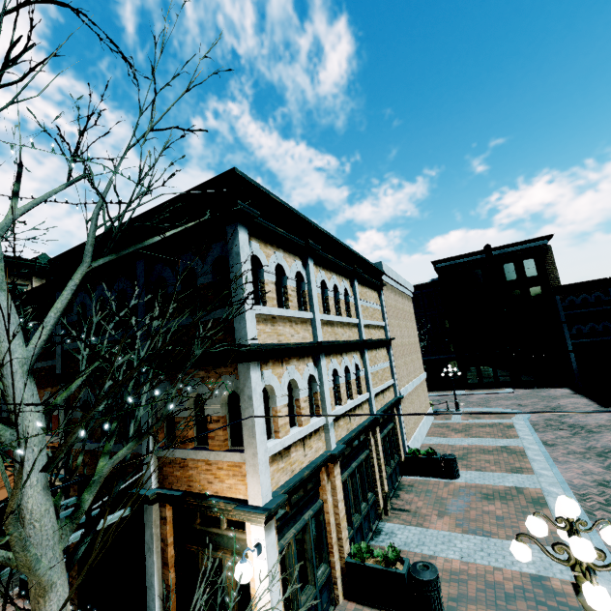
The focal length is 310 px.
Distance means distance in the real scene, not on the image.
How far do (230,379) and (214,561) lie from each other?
150 inches

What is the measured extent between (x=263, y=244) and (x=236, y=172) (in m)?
1.69

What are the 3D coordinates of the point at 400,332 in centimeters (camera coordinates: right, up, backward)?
(589, -162, -1917)

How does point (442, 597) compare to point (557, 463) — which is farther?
point (557, 463)

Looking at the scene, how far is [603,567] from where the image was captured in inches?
150

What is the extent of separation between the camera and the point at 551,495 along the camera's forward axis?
1102 cm

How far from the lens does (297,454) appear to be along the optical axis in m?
6.93

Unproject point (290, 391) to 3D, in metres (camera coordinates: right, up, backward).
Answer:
(-0.36, -2.05, -7.46)

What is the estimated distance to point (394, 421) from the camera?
47.9 ft

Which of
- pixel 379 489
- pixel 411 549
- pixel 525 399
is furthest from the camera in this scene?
pixel 525 399

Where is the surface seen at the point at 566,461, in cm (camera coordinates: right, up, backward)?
(1168, -698, -1391)

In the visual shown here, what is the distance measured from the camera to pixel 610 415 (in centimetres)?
1980

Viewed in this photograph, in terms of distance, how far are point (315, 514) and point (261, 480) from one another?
292cm

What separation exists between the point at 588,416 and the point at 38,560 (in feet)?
90.5

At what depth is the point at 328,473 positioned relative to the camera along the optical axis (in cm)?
801

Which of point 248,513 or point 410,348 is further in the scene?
point 410,348

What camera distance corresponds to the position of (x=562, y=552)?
4.00 m

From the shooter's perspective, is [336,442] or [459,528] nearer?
[336,442]

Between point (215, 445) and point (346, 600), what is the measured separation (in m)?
5.29

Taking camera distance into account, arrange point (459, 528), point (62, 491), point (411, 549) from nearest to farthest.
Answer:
point (62, 491) < point (411, 549) < point (459, 528)

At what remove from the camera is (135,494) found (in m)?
2.56

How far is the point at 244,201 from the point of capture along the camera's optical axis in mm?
6767

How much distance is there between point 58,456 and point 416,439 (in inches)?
701
